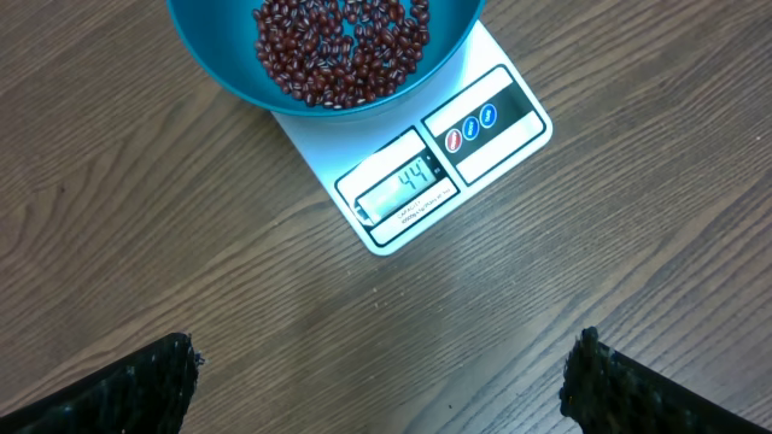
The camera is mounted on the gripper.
Operator: Report the horizontal and vertical correction that brings the gripper in line with the blue bowl at (215, 24).
Robot: left 0.099 meters / up 0.074 meters
Operator: Camera view: the white scale at (403, 157) left or right of the gripper?
Robot: right
Operator: Give the along-axis distance from the fingertip plane to the white scale at (403, 157).
Robot: 0.186 meters
Operator: Distance of the blue bowl at (215, 24) from the lens?
Robot: 0.224 meters
